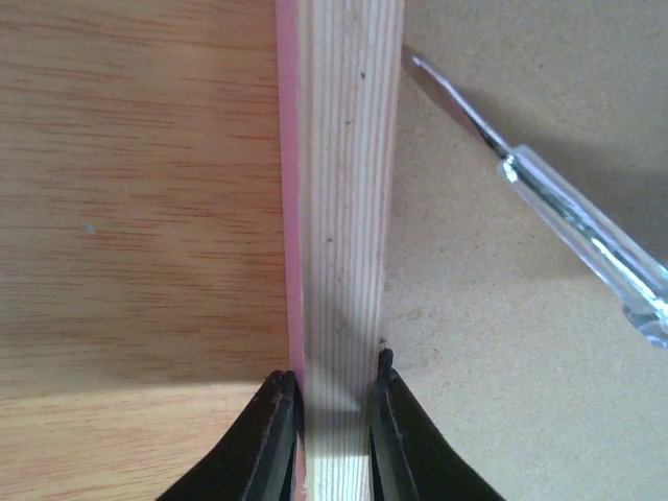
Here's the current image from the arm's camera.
(1) How far is the spot at 510,312 from me, looking through this camera?
(A) 26 mm
(B) 68 mm
(C) 42 mm
(D) 111 mm
Solution: (D)
(2) What distance separates the spot at 305,410 from the camera?
(A) 83 mm
(B) 48 mm
(C) 27 mm
(D) 144 mm
Solution: (A)
(3) Taking the spot at 320,52 as the reference, how far behind it is the spot at 615,153 in depth?
(A) 9 mm
(B) 4 mm
(C) 39 mm
(D) 19 mm
Solution: (C)
(4) What's the camera's distance to the spot at 283,206?
(A) 165 mm
(B) 58 mm
(C) 82 mm
(D) 116 mm
Solution: (C)
(5) How far is the spot at 613,246 from where the picture was taken?
(A) 69 mm
(B) 40 mm
(C) 14 mm
(D) 24 mm
Solution: (A)
